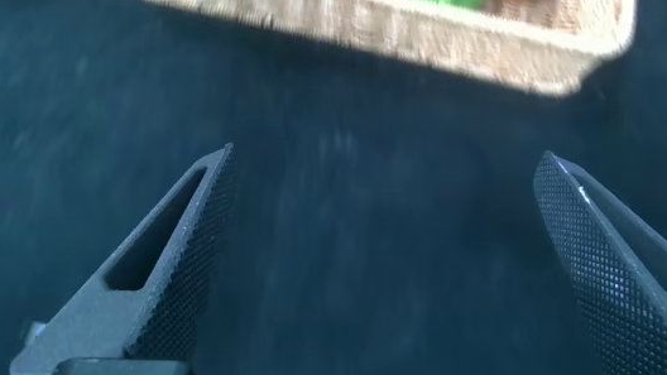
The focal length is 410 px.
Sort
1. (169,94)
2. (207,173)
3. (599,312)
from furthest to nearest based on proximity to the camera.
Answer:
(169,94)
(207,173)
(599,312)

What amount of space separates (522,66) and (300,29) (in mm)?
183

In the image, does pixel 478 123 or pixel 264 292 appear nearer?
pixel 264 292

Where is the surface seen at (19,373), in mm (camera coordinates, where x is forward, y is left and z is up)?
(68, 50, -29)

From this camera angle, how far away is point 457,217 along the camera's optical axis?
0.306m

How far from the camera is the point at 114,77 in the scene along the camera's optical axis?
13.42 inches

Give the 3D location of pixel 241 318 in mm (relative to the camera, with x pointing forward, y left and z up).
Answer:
(291, 63, -92)

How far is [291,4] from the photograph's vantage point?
12.52 inches

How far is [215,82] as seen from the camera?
339 mm

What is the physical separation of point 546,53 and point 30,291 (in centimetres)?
40.7

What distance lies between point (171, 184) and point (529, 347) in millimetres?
287

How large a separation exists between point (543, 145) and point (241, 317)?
10.42 inches

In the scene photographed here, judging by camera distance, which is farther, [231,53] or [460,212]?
[231,53]

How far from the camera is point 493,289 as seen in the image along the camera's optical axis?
0.957ft

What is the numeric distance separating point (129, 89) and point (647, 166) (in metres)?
0.420

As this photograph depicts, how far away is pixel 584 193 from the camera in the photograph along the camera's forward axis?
0.101 m

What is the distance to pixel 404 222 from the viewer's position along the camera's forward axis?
0.306 metres

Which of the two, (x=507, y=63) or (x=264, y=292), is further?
(x=507, y=63)

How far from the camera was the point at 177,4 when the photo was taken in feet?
1.171

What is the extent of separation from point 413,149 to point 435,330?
135 mm

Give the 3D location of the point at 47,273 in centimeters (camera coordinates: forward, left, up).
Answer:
(30.2, 20.3, -6.1)

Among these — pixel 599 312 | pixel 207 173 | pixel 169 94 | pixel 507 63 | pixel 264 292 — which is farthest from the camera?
pixel 169 94

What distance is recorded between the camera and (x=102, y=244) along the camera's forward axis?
12.07 inches
